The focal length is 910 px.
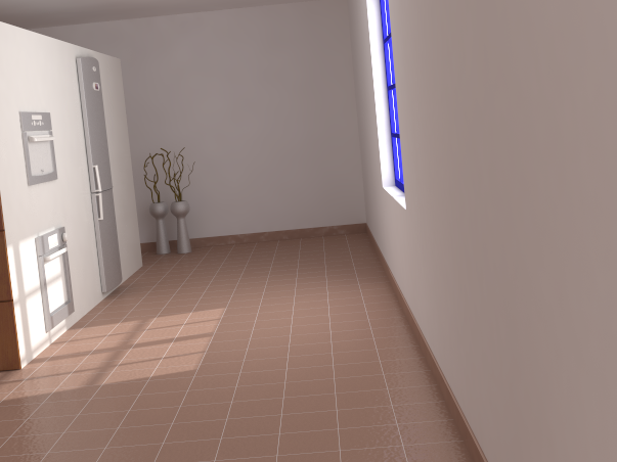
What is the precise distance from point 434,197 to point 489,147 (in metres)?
1.29

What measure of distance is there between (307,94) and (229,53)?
93 centimetres

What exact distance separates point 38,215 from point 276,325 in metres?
1.65

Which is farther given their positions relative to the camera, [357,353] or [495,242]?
[357,353]

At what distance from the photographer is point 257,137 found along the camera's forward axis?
31.7ft

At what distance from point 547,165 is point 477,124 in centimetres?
76

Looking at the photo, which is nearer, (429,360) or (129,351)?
(429,360)

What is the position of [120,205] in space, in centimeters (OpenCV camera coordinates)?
(-167, -22, 802)

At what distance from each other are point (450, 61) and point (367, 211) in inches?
248

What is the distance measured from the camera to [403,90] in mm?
4526

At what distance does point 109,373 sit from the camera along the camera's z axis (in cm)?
488

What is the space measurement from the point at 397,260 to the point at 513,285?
3.66 metres

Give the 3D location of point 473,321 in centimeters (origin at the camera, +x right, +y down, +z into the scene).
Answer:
(54, 30, 300)

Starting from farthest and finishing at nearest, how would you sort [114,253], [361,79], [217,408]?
[361,79], [114,253], [217,408]

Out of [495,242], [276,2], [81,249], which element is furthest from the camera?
[276,2]

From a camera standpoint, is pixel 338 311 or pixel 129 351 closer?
pixel 129 351

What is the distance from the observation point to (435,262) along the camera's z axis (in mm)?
3890

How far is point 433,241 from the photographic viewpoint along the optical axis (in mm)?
3893

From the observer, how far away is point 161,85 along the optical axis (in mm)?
9600

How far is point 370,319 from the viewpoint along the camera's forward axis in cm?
561

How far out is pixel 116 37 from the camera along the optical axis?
31.3 feet

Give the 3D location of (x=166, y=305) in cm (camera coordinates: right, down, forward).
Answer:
(-105, 54, 667)

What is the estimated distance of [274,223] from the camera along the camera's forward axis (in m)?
9.77
